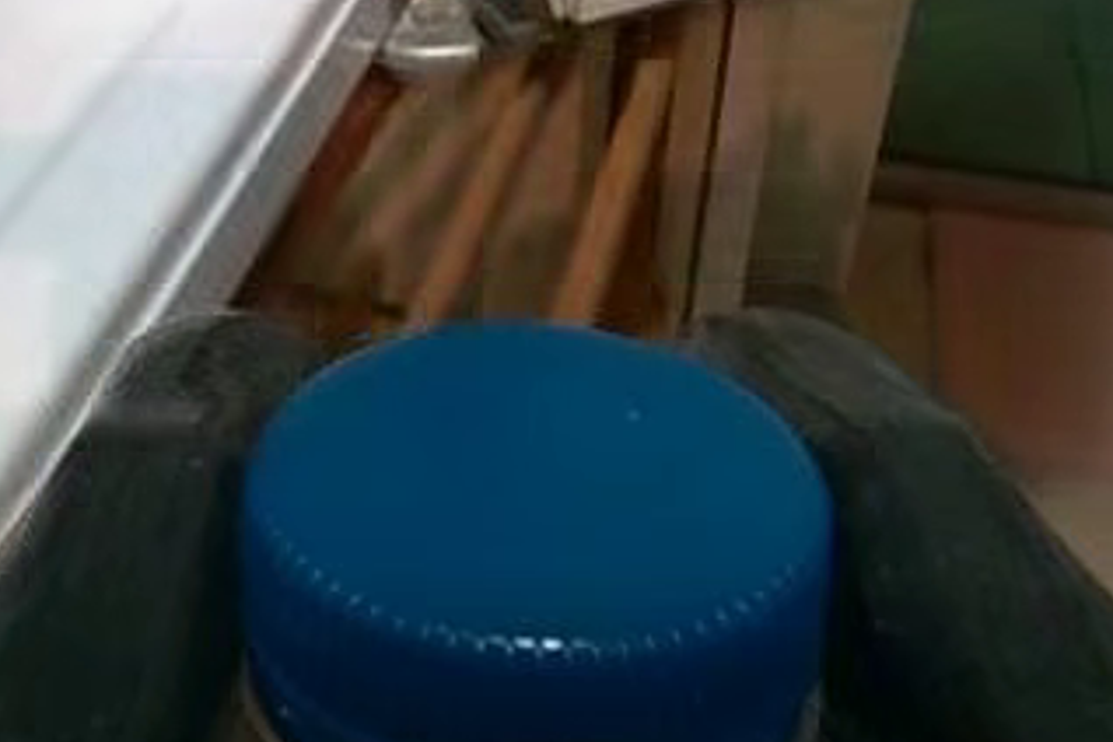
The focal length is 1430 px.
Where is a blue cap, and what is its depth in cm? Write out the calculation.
Position in the image: (537, 544)
Opposite edges: (246, 591), (824, 591)
Size in the image = 824 − 246 = 578 px
Physical size ≈ 2.7 cm
Depth = focal length × physical size / size in the image = 1430 × 2.7 / 578 = 6.7 cm
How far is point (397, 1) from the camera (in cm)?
32.1
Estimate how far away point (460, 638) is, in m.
0.061
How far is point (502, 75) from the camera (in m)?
0.334
